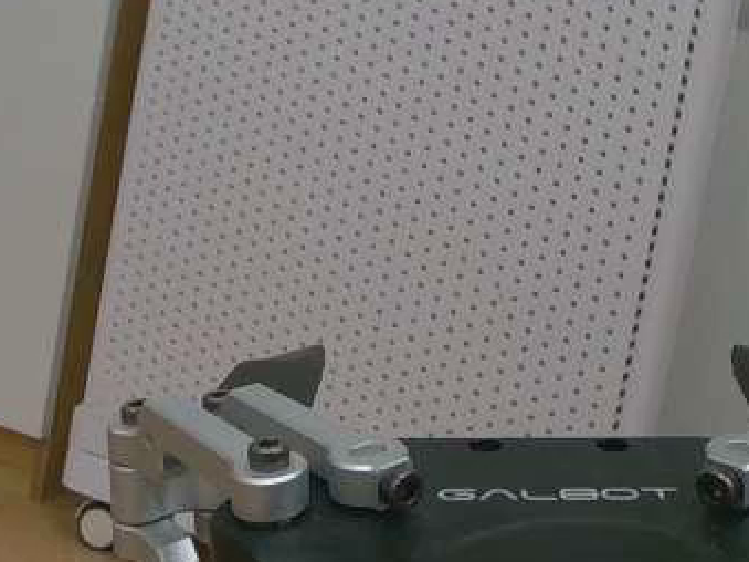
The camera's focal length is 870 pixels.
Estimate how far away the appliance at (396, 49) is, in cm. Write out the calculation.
True size ≈ 54.1 cm
Opposite edges: (154, 6), (713, 106)
Apparent size = √((713 − 154)² + (106 − 6)²) = 568 px
Distance = focal length × true size ÷ apparent size = 870 × 54.1 ÷ 568 = 82.9 cm
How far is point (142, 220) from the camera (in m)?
0.861
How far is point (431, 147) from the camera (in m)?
0.771
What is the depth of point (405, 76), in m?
0.778
